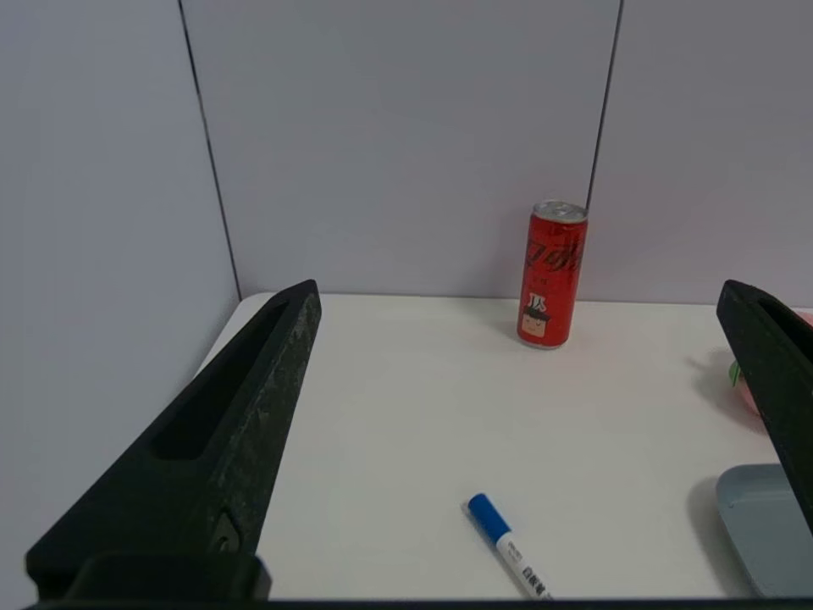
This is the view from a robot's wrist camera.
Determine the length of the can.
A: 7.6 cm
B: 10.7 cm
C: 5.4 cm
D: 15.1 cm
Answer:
D
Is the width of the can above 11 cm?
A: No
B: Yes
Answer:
A
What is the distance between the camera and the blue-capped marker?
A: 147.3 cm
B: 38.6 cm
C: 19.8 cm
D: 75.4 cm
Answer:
B
